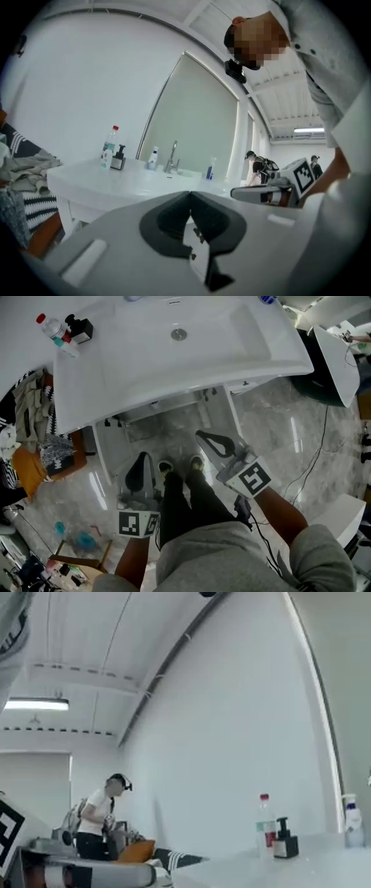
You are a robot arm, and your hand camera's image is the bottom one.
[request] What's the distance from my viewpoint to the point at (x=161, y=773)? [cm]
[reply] 200.7 cm
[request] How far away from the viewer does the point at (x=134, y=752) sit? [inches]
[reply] 125.6 in
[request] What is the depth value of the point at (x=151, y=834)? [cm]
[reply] 216.9 cm
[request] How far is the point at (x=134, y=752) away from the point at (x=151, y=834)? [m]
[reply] 1.424 m
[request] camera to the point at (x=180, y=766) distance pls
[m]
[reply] 1.638 m
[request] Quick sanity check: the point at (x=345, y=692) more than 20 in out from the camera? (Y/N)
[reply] Y
